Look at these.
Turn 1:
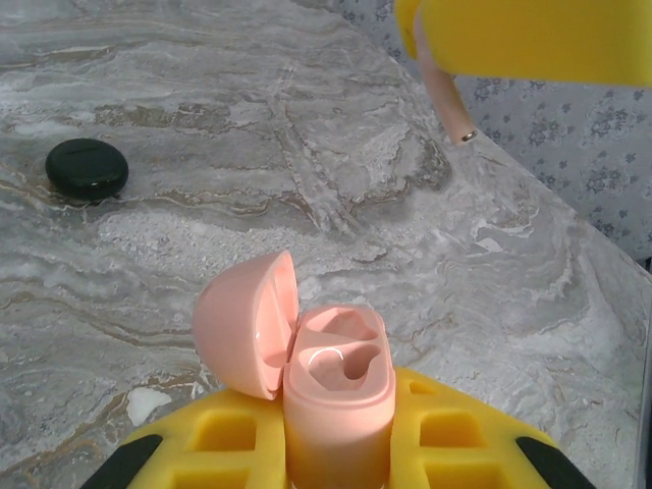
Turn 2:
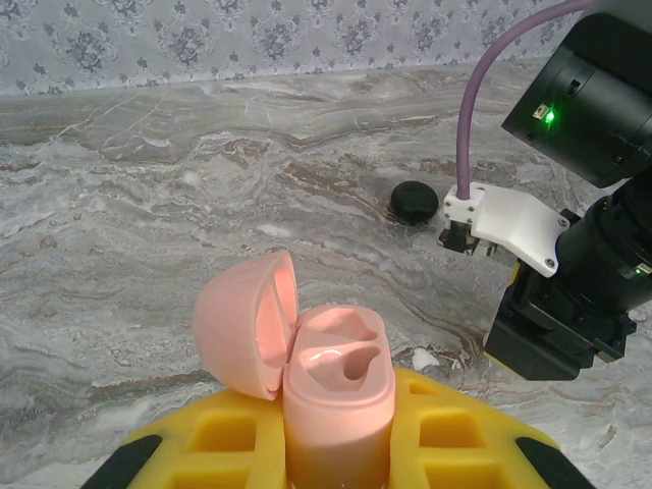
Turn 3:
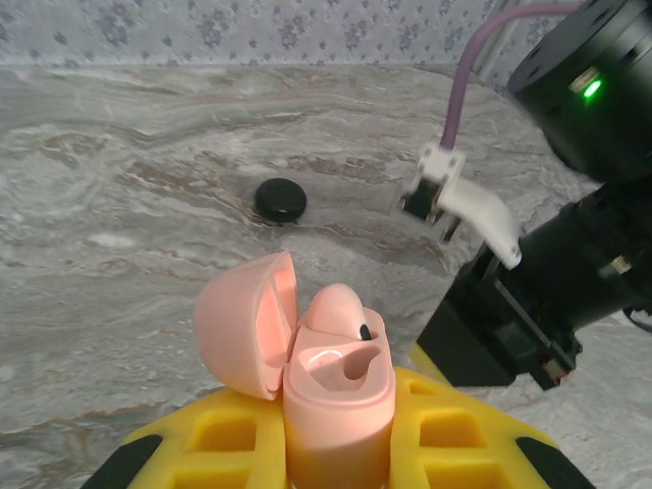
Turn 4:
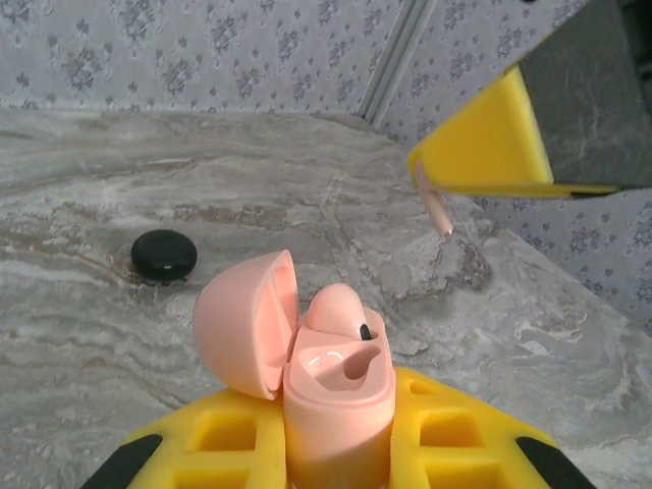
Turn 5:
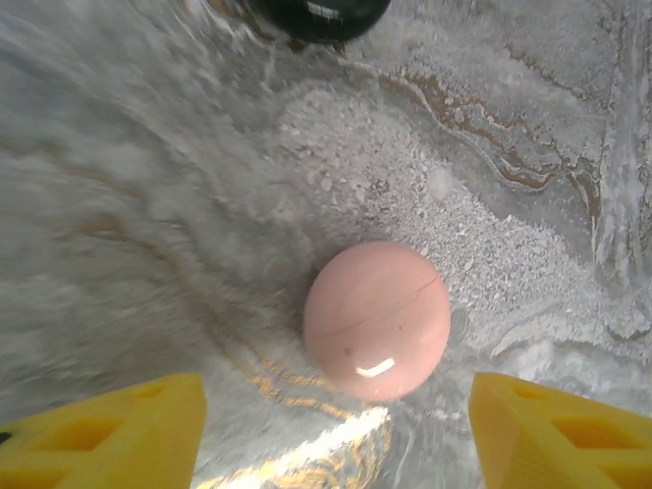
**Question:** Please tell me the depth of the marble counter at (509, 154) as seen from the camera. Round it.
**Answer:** About 7 inches from the camera.

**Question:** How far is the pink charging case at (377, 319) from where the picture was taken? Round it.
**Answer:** The pink charging case at (377, 319) sits about 4 inches away.

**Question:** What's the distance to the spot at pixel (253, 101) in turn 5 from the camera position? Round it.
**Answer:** About 5 inches from the camera.

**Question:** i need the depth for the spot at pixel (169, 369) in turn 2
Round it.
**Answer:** Close to 12 inches.

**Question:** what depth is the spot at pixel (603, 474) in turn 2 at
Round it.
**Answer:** Roughly 11 inches.

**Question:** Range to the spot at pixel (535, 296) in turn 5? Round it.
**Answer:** Around 7 inches.

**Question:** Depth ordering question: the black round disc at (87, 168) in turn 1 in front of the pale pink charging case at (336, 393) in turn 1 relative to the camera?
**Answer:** No

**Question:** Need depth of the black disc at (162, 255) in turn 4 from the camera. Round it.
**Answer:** 12 inches from the camera.

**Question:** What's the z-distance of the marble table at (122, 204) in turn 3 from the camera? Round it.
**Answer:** 13 inches from the camera.

